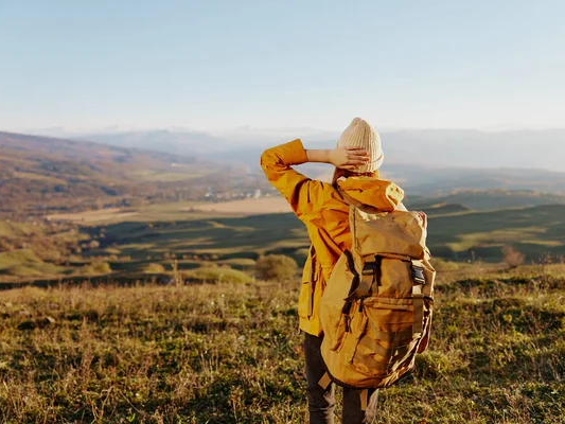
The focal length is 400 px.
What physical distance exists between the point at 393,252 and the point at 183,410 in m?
3.56

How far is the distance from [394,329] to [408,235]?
1.95 ft

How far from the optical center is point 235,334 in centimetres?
718

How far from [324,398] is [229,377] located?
103 inches

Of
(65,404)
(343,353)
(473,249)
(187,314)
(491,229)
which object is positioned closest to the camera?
(343,353)

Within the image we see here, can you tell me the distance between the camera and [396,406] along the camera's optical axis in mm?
4610

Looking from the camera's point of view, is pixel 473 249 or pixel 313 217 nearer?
pixel 313 217

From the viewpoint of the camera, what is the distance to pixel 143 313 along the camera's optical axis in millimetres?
8371

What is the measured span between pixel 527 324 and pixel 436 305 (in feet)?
5.32

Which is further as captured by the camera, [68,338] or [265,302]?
[265,302]

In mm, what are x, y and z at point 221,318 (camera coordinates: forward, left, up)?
(7987, 1207, -2097)

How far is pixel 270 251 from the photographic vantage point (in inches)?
3056

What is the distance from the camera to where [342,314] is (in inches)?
106

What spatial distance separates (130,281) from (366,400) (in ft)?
108

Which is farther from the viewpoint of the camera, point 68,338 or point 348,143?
point 68,338

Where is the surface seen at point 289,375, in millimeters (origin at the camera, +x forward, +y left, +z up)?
(5483, -103, -2220)

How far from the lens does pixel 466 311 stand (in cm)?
770

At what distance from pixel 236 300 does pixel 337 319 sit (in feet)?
22.9

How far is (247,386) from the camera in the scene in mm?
5215

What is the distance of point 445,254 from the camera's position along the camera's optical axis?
197ft

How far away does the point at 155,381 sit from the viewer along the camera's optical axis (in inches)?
212

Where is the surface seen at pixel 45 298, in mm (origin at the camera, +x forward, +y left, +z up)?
(9662, 5606, -2042)

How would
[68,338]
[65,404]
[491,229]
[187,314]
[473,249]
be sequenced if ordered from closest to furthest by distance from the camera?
[65,404] → [68,338] → [187,314] → [473,249] → [491,229]
